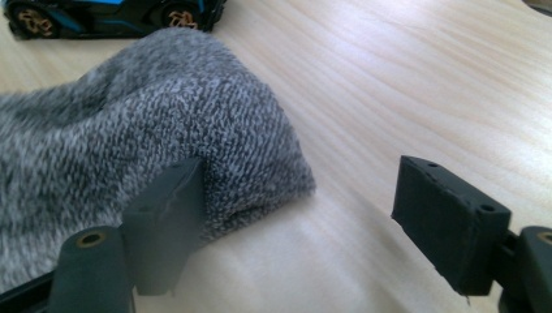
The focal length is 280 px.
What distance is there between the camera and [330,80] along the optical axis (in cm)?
16.0

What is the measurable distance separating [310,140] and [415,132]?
0.174 ft

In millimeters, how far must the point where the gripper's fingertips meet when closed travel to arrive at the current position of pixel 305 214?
19

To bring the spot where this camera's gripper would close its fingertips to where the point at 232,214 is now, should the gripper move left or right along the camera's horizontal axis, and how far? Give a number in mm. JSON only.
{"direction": "left", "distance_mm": 24}

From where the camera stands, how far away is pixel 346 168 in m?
0.129

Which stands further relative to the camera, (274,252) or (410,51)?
(410,51)

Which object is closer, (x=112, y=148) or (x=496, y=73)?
(x=112, y=148)

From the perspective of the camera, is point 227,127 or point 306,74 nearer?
point 227,127

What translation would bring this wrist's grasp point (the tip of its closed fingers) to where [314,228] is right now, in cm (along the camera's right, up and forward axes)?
(0.7, -2.3, 0.2)

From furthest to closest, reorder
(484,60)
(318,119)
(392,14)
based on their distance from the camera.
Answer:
(392,14) → (484,60) → (318,119)

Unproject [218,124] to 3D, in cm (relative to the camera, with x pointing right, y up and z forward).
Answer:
(-1.8, 1.0, 8.9)

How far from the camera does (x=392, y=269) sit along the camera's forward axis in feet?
0.349

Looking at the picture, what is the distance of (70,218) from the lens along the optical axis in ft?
0.292

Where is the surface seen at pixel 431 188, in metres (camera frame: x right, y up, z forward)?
(0.042, -0.009, 0.076)

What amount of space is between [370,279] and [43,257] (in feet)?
0.356

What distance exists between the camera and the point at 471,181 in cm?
12.5

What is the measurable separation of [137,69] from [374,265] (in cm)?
11.6

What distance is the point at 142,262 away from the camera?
0.061 metres

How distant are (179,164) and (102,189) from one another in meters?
0.028

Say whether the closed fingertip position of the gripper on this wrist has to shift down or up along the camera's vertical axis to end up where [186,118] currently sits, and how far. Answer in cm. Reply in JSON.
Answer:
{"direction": "up", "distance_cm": 1.8}

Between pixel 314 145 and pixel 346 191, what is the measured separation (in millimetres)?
27

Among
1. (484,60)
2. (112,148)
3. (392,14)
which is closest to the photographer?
(112,148)

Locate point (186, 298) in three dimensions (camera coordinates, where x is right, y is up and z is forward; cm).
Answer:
(-3.2, -5.1, 10.1)

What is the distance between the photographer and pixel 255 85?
0.097 metres

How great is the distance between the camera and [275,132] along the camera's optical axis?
0.093 m

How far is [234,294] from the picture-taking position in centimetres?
10.2

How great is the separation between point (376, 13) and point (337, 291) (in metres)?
0.180
